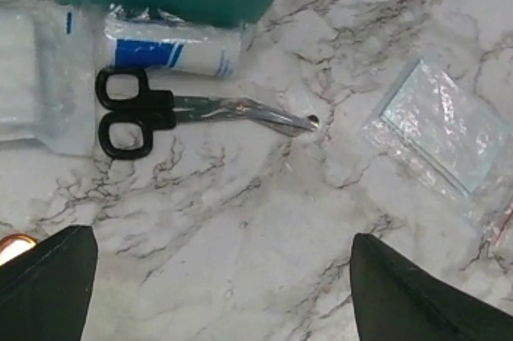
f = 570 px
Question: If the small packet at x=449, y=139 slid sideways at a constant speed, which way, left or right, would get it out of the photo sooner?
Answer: right

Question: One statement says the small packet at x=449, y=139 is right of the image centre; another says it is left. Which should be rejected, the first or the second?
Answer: the second

